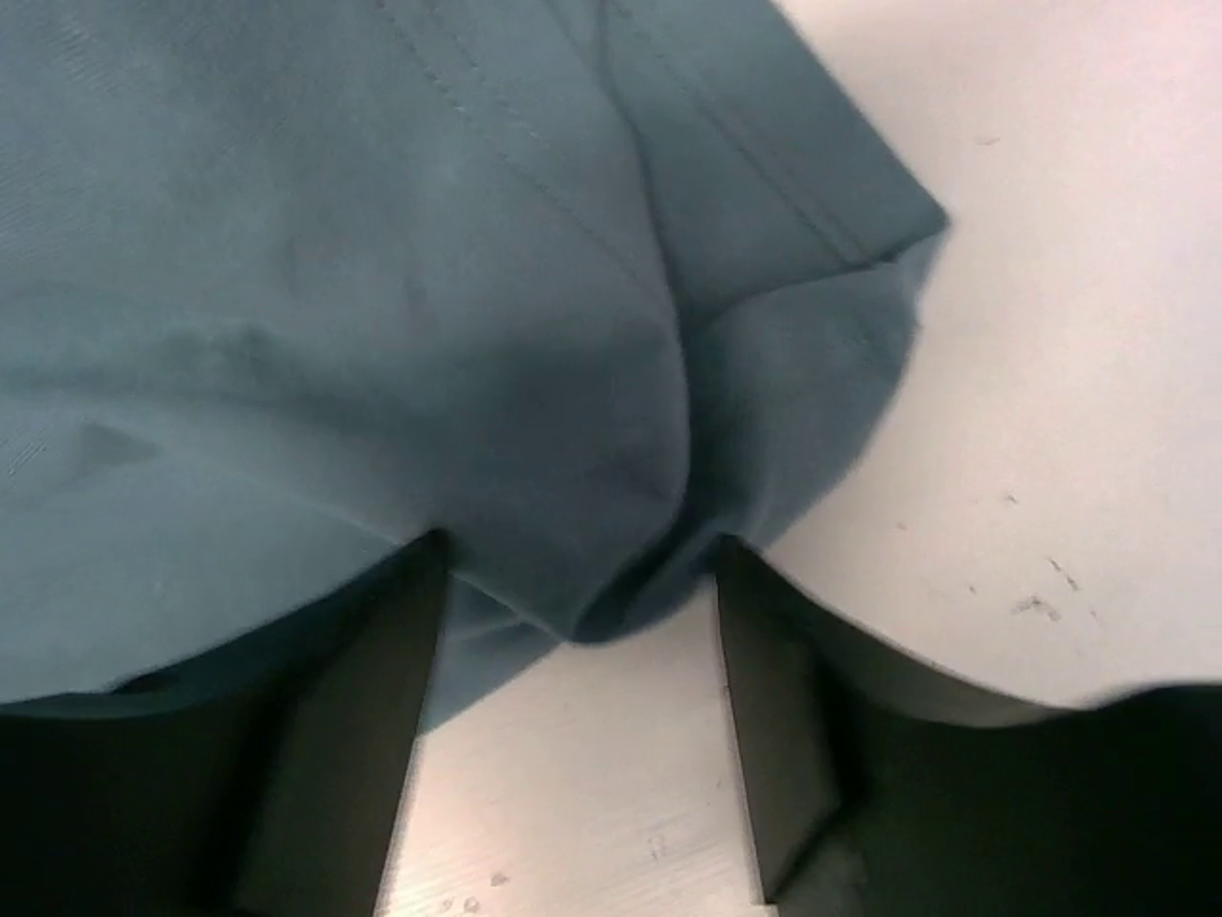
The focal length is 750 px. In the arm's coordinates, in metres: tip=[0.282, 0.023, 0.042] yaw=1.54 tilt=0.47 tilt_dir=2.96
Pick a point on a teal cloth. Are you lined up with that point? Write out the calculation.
Teal cloth: pixel (537, 277)
Going straight down, the gripper lands at: (578, 528)
Error right in the image ≈ -0.008 m
Error up in the image ≈ 0.051 m
Image right, in the arm's axes = (cos(yaw), sin(yaw)) = (cos(1.54), sin(1.54)) = (0.031, 1.000)
Image up, in the arm's axes = (-sin(yaw), cos(yaw)) = (-1.000, 0.031)
Move = error right × image right + error up × image up = -0.008 × (0.031, 1.000) + 0.051 × (-1.000, 0.031) = (-0.051, -0.006) m
Target = tip + move = (0.282, 0.023) + (-0.051, -0.006) = (0.231, 0.017) m
Length of the move = √((-0.051)² + (-0.006)²) = 0.051 m
Lined up (within 0.02 m)? 0.051 ≥ 0.02, so no
